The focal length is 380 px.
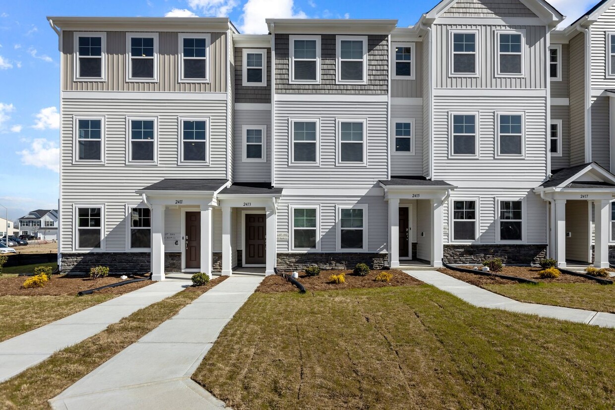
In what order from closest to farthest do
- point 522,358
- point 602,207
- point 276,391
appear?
point 276,391, point 522,358, point 602,207

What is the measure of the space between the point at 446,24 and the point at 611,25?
6830 mm

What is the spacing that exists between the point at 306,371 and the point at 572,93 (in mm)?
16753

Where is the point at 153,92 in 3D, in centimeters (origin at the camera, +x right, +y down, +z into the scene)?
(-578, -422, 1410)

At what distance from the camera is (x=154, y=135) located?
46.3ft

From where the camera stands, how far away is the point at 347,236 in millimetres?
14414

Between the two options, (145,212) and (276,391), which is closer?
(276,391)

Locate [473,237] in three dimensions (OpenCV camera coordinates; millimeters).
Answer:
(6500, 1279, 14680)

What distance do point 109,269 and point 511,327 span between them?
13.1m

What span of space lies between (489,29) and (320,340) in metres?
14.2

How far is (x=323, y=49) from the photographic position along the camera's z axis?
14398 mm

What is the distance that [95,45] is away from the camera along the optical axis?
45.9ft

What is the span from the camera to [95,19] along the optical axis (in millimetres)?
13641

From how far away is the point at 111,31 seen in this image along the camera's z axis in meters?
13.9

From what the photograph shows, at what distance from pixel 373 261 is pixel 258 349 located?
9.18 metres

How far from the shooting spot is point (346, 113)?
572 inches

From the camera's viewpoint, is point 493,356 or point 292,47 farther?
point 292,47

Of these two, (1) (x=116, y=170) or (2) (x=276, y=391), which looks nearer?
(2) (x=276, y=391)

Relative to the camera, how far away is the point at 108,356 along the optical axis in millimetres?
5531

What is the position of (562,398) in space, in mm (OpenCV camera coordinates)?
(2865, 2177, 4219)

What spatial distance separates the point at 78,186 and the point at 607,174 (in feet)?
64.3

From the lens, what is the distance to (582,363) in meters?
5.11

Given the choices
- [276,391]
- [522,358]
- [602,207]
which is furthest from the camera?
[602,207]
